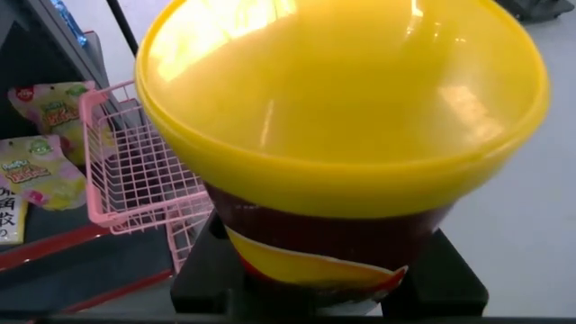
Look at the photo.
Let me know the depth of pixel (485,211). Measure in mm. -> Looks like 1394 mm.
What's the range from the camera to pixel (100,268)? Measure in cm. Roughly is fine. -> About 103 cm.
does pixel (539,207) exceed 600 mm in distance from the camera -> Yes
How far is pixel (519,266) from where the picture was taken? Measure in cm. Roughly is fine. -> I'd say 127 cm.
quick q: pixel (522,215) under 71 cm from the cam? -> No
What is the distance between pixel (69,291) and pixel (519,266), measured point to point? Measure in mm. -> Just about 1753 mm.
